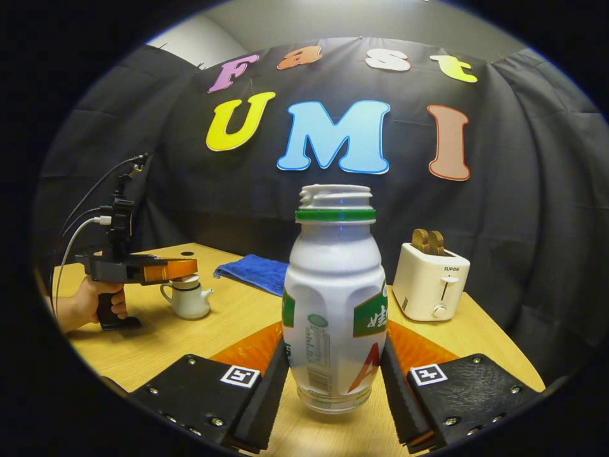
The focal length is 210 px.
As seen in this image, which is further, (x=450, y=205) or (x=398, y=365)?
(x=450, y=205)

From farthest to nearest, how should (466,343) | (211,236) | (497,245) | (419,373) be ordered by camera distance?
1. (211,236)
2. (497,245)
3. (466,343)
4. (419,373)

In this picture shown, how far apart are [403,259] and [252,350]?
1.485ft

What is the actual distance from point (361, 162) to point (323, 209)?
0.528m

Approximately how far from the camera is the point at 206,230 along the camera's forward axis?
29.53 inches

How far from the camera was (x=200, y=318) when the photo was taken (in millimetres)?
318

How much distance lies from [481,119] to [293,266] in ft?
2.689

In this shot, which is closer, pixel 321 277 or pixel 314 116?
pixel 321 277

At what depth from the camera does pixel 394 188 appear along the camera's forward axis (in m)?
0.523

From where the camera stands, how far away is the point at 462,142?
0.438 m

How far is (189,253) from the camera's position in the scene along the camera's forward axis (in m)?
0.670

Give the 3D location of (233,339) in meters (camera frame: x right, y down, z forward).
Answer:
(-0.127, 0.206, 0.276)

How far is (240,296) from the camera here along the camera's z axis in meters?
0.438

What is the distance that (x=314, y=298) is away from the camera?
7.6cm

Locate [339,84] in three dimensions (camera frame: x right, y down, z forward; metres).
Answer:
(0.099, -0.587, 0.539)

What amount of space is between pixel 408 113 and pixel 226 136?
0.662 m

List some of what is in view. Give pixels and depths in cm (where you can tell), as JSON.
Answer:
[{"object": "small white ceramic teapot", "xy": [187, 299], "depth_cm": 29.9}, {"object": "white plastic water bottle", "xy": [334, 298]}]

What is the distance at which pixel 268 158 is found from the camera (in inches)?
24.77
